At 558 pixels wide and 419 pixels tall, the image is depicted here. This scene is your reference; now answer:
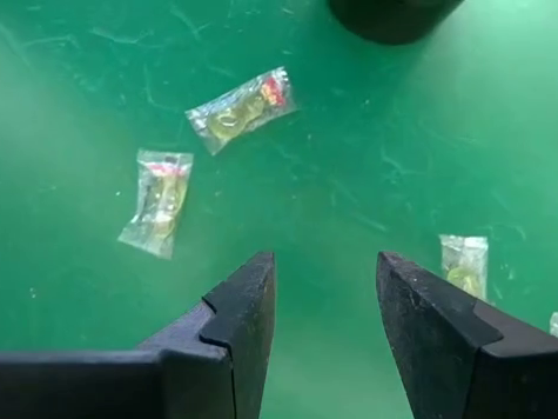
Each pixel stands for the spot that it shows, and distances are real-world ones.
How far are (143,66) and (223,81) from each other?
0.063m

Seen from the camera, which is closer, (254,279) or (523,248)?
(254,279)

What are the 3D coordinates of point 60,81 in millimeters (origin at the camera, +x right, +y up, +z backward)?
(-167, 98, -299)

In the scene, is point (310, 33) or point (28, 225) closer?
point (28, 225)

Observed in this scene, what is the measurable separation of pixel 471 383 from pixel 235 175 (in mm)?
244

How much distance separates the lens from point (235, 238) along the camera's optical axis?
0.282 meters

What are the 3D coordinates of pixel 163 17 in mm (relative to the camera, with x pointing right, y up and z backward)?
(-92, 153, -308)

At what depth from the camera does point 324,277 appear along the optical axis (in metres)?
0.279

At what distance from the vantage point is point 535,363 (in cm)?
4.5

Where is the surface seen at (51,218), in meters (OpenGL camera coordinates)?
(-0.165, -0.006, -0.285)

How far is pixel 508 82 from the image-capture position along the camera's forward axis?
0.301 meters

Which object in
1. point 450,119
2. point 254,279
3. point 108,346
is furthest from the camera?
point 450,119

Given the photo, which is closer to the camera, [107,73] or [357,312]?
[357,312]

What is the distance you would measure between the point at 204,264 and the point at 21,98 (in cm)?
18.9

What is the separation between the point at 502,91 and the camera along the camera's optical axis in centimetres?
30.0

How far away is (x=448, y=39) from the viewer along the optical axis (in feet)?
1.004

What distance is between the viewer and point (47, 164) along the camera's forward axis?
29.0 centimetres

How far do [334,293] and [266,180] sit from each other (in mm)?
97

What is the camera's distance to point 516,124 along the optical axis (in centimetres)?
29.6

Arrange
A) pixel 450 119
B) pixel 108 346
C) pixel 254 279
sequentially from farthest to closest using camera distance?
pixel 450 119 → pixel 108 346 → pixel 254 279

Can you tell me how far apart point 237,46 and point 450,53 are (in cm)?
17.3

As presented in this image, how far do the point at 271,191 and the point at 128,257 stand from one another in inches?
4.47

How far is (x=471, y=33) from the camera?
307 millimetres
